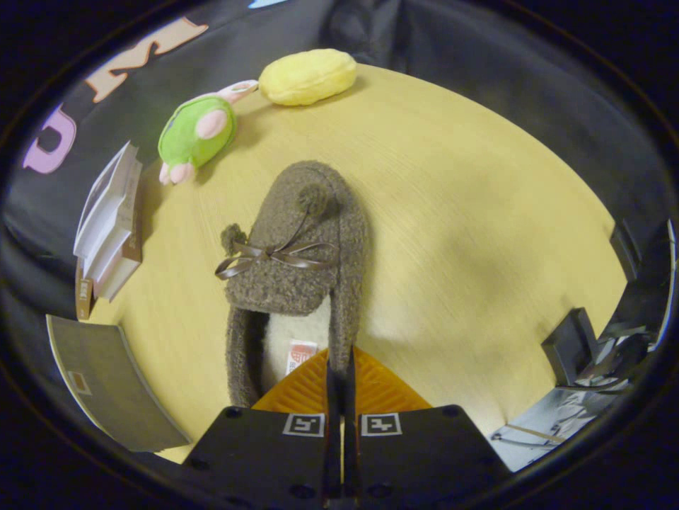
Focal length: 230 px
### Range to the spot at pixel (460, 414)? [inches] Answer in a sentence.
Its depth is about 2.3 inches.

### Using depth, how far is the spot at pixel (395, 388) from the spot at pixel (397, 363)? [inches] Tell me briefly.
Roughly 3.0 inches in a straight line.

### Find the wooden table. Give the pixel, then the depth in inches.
(453, 212), 7.8 inches

